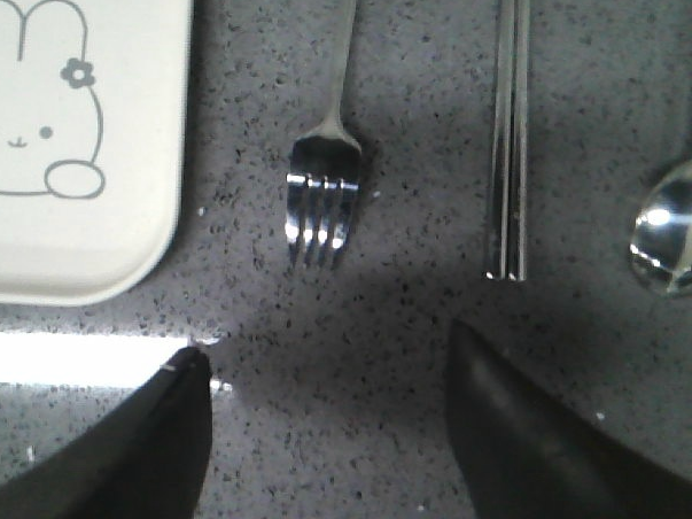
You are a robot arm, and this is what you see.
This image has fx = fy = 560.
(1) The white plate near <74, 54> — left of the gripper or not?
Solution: yes
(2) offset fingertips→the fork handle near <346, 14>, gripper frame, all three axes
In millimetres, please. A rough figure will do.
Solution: right: 5, up: 72 and forward: 122
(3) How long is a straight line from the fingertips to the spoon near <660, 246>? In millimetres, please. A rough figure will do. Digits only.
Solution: 143
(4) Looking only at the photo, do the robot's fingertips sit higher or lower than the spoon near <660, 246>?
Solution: lower
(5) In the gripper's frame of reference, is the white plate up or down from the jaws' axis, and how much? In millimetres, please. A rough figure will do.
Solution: up: 58
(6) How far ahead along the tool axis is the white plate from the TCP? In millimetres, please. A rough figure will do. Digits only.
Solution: 113
